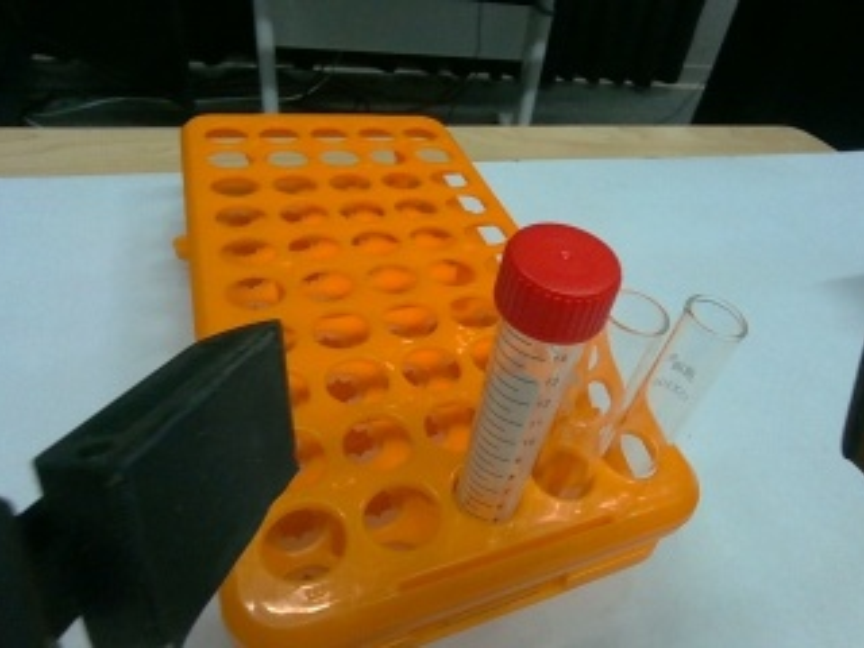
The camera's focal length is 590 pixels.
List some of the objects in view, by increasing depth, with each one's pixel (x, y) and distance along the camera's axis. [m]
1. centrifuge tube with red cap: [557, 284], 0.094 m
2. clear glass test tube: [708, 330], 0.135 m
3. clear glass test tube: [614, 365], 0.135 m

